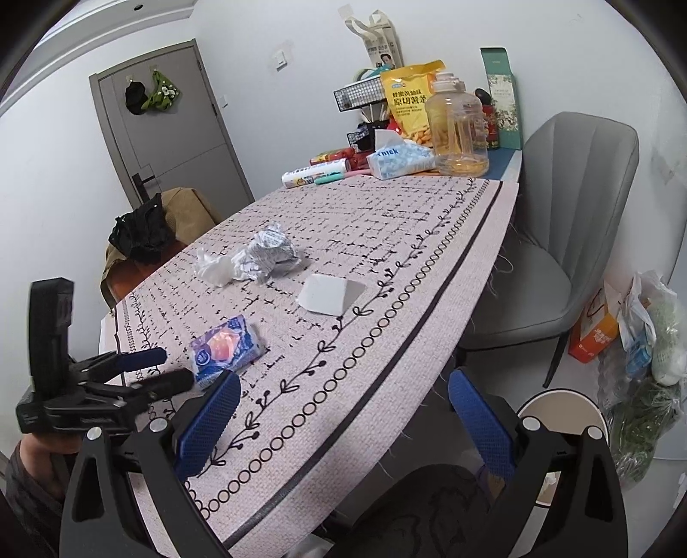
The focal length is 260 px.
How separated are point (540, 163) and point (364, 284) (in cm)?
75.4

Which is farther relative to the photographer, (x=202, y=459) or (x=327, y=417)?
(x=327, y=417)

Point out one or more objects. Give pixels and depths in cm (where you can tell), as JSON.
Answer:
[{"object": "round bin", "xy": [563, 412]}, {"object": "packet", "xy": [226, 345], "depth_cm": 22.6}, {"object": "clear jug", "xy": [457, 125]}, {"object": "grey chair", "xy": [566, 223]}]

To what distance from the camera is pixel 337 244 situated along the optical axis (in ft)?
1.169

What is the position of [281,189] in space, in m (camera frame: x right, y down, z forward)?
(-0.197, -0.330, 0.766)

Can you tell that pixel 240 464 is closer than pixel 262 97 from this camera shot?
Yes

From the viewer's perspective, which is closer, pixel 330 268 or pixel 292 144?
pixel 330 268

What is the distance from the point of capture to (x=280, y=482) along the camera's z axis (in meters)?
0.135

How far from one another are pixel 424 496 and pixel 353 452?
0.186 m

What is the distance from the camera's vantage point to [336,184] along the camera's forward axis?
1.999 feet

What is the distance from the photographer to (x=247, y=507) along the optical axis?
0.397 ft

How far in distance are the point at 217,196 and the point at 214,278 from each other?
5.819ft

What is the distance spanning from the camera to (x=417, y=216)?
0.365 metres

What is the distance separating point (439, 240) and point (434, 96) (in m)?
0.344

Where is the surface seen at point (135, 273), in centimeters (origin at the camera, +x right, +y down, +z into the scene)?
(-77.5, -7.9, 75.5)

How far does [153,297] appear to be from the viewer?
1.388 ft

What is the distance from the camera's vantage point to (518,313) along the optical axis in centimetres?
52.6

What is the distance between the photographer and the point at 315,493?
12.8 centimetres
